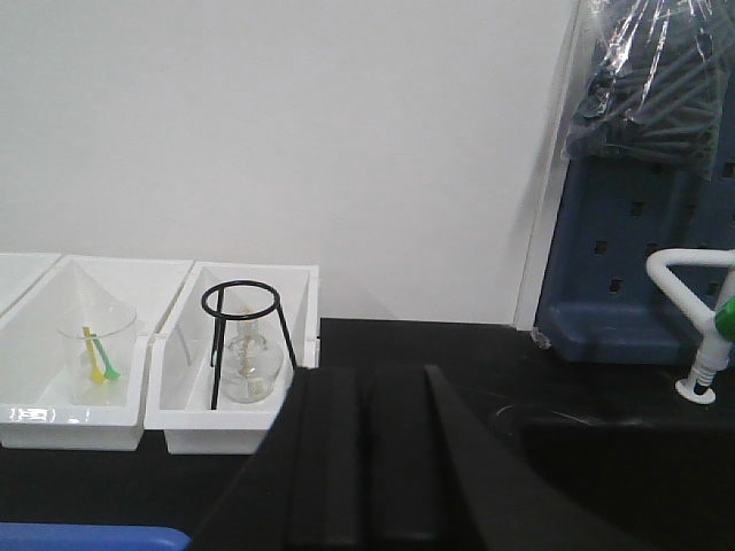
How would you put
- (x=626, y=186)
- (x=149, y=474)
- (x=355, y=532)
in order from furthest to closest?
(x=626, y=186), (x=149, y=474), (x=355, y=532)

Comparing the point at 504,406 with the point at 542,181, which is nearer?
the point at 504,406

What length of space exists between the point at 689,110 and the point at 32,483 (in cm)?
76.1

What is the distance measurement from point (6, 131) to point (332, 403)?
762 mm

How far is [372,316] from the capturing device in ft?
2.722

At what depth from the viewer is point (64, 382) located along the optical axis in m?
0.649

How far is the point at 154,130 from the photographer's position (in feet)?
2.313

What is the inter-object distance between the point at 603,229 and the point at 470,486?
741mm

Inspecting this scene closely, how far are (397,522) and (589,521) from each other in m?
0.024

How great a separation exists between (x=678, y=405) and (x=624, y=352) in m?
0.083

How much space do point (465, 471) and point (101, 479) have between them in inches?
21.87

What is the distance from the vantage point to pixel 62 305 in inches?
26.33

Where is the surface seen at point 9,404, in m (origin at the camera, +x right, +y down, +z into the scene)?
(-0.330, 0.132, 0.524)

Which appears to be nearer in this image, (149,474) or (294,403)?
(294,403)

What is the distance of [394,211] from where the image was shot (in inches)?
30.03

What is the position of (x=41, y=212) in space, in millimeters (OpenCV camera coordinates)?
(-427, -61, 743)

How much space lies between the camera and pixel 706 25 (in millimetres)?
619

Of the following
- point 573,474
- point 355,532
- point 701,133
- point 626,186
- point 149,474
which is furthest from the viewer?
point 626,186

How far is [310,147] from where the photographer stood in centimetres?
72.1

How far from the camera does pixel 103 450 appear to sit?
564 mm

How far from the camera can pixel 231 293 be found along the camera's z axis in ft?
2.109

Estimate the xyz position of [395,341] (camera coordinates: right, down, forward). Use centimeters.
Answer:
(3.4, 11.3, 78.2)
